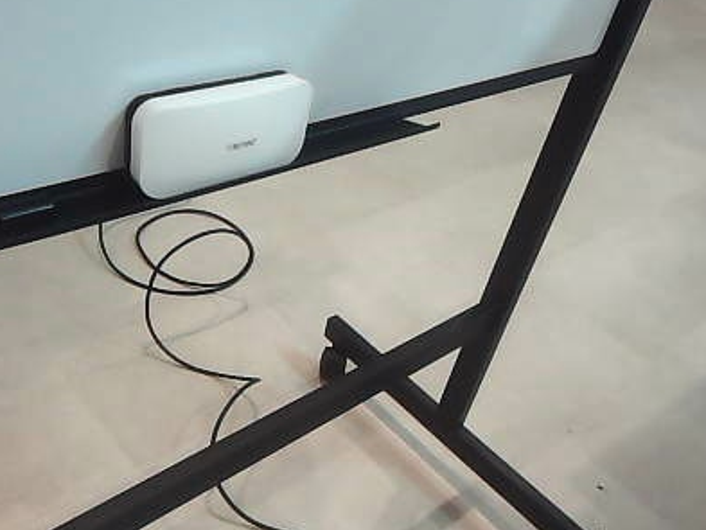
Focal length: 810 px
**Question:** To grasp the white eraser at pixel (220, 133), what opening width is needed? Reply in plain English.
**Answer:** The white eraser at pixel (220, 133): about 0.062 metres.

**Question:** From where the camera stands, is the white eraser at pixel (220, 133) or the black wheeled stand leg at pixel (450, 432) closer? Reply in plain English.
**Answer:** The white eraser is in front.

